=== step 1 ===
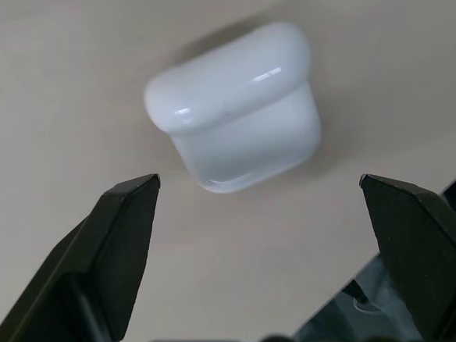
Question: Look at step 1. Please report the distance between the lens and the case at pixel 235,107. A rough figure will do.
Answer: About 10 centimeters

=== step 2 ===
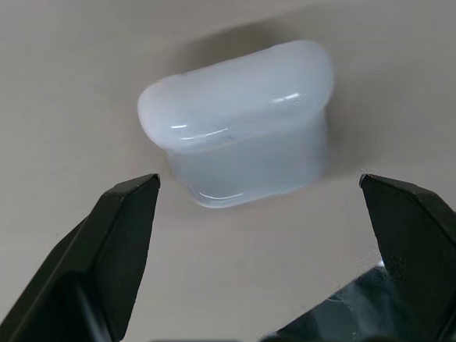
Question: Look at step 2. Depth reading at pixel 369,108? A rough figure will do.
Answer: About 10 centimeters

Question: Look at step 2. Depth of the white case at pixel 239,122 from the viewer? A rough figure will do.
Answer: About 8 centimeters

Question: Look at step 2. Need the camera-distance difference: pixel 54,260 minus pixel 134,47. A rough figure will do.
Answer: About -2 centimeters

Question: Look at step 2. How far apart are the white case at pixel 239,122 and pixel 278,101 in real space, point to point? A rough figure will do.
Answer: About 1 centimeter

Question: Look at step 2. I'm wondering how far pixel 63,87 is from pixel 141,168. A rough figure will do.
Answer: About 3 centimeters

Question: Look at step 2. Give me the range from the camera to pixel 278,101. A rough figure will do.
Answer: About 8 centimeters

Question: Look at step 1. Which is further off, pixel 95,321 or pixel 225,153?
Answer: Pixel 225,153

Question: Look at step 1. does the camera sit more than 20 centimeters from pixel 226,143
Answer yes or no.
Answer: No

